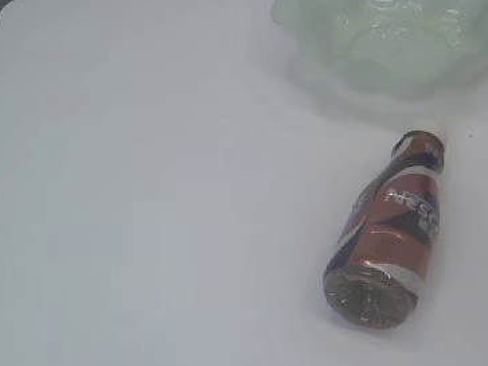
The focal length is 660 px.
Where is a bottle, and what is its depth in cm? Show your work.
Pixel: (378, 267)
Edge pixels: (352, 212), (434, 238)
Size in the image = √((434 − 352)² + (238 − 212)²) = 86 px
Real size ≈ 5.2 cm
Depth = focal length × real size ÷ size in the image = 660 × 5.2 ÷ 86 = 39.9 cm
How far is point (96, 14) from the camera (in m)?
0.649
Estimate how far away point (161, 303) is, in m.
0.432
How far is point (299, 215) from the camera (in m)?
0.474
